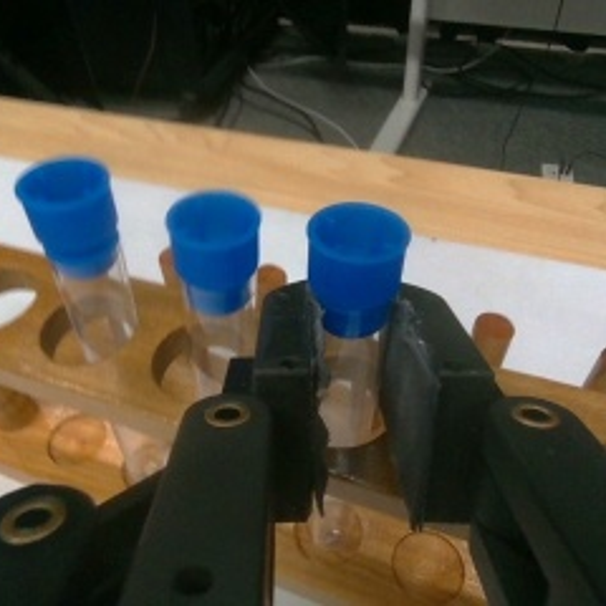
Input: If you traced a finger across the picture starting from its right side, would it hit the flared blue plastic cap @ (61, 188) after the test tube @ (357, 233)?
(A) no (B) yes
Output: (B) yes
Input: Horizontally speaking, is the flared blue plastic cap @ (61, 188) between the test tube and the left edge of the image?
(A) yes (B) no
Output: (A) yes
